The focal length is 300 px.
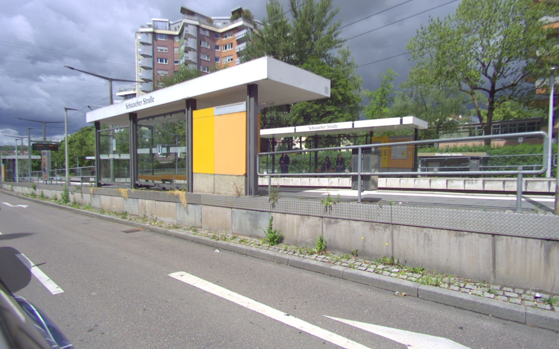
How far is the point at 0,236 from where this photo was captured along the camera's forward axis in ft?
24.5

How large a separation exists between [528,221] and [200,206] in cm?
625

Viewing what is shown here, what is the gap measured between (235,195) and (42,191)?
1943cm

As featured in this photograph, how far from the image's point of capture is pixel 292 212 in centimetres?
549

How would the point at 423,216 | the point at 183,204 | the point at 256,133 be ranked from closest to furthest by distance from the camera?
the point at 423,216 → the point at 256,133 → the point at 183,204

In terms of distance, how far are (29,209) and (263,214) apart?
14030 millimetres

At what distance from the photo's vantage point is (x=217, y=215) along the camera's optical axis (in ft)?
22.8

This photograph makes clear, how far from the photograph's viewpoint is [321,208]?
5.06 metres

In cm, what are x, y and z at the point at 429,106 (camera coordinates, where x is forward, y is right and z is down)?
(3442, 1732, -765)

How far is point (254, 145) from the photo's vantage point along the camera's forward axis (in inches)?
245

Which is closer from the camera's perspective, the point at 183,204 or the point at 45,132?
the point at 183,204

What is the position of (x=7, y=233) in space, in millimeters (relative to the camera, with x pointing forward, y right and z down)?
(7979, -7321, 1548)

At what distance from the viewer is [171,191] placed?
861 centimetres

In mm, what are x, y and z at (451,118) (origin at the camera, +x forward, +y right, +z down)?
(33310, 19176, -6125)

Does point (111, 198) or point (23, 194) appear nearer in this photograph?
point (111, 198)

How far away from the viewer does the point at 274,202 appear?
5.77 metres

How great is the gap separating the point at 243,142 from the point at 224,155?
0.70m

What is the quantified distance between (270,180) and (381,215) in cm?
233

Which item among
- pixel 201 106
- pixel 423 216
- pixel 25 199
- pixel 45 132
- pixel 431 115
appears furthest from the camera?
pixel 45 132

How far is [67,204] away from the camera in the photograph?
585 inches

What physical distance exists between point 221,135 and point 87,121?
9078 mm

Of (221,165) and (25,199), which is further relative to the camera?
(25,199)

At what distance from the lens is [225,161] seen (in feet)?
22.3
